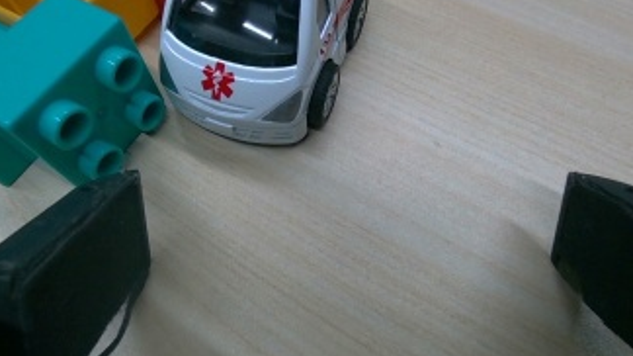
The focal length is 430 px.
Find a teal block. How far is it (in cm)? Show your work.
Position in the image: (69, 94)
Edges: (20, 139), (124, 25)
Size in the image = sqrt((124 - 20)^2 + (139 - 25)^2) = 154 px
Actual size: about 3.1 cm
Distance = focal length * actual size / size in the image = 430 * 3.1 / 154 = 8.7 cm
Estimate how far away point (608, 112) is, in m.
0.115
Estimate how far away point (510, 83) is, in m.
0.120
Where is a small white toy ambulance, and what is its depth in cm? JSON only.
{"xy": [264, 10], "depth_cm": 9.3}
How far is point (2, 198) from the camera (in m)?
0.106
